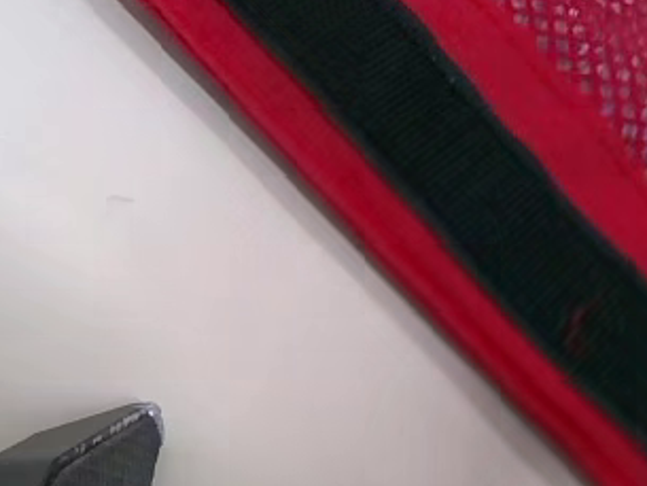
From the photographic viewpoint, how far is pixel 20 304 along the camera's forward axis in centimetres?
10.0

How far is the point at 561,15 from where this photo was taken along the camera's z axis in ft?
0.494

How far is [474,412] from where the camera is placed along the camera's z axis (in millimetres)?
117

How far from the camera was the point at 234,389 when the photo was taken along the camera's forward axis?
105mm

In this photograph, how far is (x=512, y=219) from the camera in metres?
0.126

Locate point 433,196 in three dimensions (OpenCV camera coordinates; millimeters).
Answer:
(17, -7, 125)

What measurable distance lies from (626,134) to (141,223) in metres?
0.085

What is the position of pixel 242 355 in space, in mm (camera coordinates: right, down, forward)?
(-10, 15, 108)

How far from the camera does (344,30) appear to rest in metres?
0.131

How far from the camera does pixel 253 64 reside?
0.128 meters

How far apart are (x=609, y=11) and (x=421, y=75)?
0.049 m

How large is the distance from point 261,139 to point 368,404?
4.1 centimetres

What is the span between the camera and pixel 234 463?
0.101m

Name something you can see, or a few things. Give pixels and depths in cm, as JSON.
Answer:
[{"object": "black fastening strip", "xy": [491, 230], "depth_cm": 12.5}]

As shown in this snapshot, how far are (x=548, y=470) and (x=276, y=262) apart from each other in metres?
0.049
